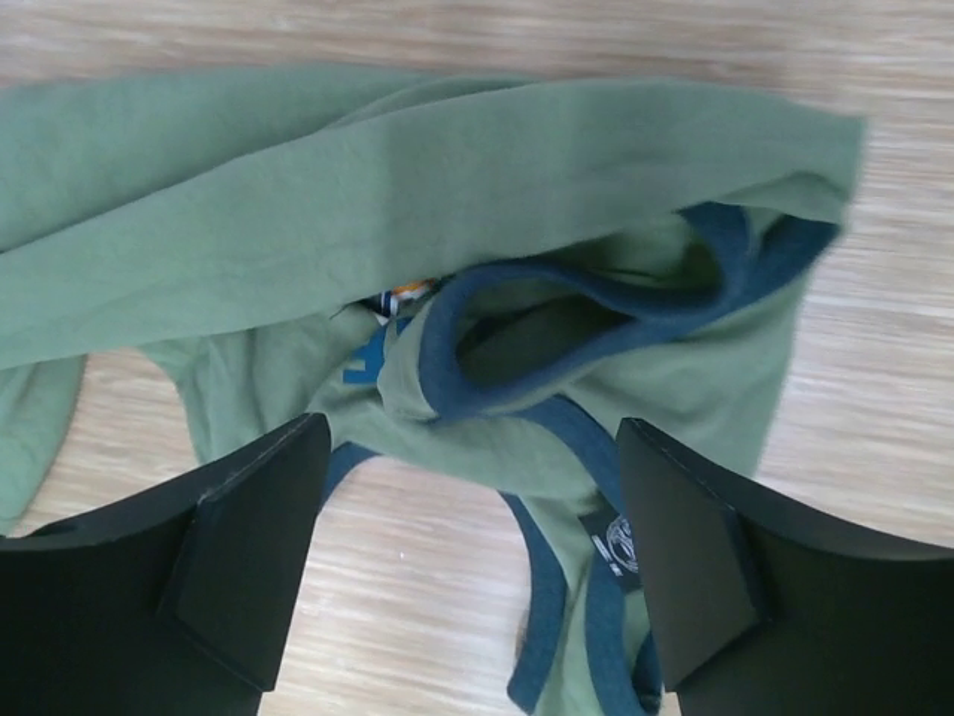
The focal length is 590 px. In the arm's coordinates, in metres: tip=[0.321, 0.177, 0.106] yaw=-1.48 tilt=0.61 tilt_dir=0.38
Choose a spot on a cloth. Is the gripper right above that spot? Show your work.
Cloth: at (197, 164)
Spot straight below the gripper: (504, 359)
Error right in the picture ≈ -0.117 m
Error up in the picture ≈ 0.066 m
Picture right, in the arm's axes = (cos(yaw), sin(yaw)) = (cos(-1.48), sin(-1.48)) = (0.091, -0.996)
Picture up, in the arm's axes = (-sin(yaw), cos(yaw)) = (0.996, 0.091)
Move = error right × picture right + error up × picture up = -0.117 × (0.091, -0.996) + 0.066 × (0.996, 0.091) = (0.055, 0.123) m
Goal = tip + move = (0.321, 0.177) + (0.055, 0.123) = (0.376, 0.300) m
Distance to move = √(0.055² + 0.123²) = 0.135 m
Lined up (within 0.02 m)? 0.135 ≥ 0.02, so no
